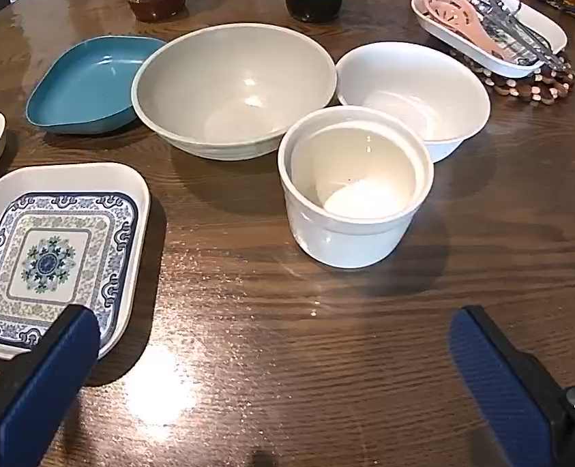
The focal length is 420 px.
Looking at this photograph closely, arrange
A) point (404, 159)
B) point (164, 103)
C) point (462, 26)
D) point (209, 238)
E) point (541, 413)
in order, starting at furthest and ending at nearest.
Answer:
1. point (462, 26)
2. point (164, 103)
3. point (209, 238)
4. point (404, 159)
5. point (541, 413)

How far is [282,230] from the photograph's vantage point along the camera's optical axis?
268 millimetres

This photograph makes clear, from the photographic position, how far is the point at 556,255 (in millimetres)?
252

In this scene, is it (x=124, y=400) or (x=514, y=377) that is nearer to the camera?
(x=514, y=377)

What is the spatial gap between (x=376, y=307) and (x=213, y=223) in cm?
11.6

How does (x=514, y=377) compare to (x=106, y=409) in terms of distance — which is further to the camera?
(x=106, y=409)

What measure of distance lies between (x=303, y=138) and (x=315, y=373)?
13.2 cm

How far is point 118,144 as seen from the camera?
31.2 centimetres

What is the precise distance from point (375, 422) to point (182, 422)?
10.0 centimetres

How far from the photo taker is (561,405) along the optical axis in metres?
0.068

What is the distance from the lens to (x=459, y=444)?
0.191m

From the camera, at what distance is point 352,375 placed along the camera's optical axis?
21.7 cm

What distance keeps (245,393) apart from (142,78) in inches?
8.64

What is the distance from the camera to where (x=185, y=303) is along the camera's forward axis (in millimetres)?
240

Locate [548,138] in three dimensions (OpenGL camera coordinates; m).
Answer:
(0.235, 0.079, -0.316)

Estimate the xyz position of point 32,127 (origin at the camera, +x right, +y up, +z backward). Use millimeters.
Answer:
(-236, 92, -327)

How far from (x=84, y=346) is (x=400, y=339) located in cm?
17.5

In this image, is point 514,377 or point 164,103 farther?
point 164,103

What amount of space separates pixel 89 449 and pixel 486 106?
332 mm

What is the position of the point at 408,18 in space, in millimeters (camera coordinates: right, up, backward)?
(141, 244, -422)

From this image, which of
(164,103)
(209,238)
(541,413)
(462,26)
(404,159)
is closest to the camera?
(541,413)

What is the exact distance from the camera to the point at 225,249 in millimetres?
259

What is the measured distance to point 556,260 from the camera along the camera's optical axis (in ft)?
0.819
